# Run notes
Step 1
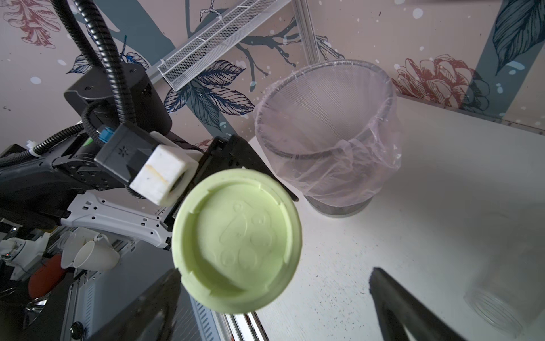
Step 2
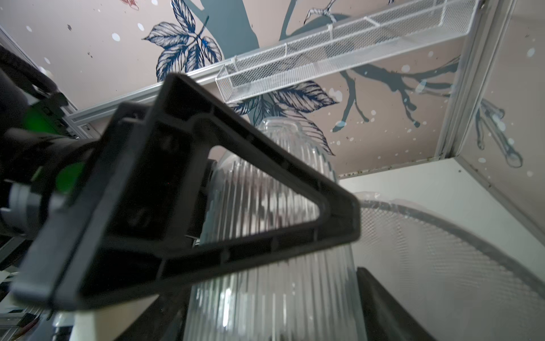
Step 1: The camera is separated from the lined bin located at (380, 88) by 12.5in.
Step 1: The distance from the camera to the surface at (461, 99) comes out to 20.6in.
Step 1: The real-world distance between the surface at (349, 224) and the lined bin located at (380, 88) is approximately 11.5in.
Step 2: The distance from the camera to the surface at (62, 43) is 17.9in.
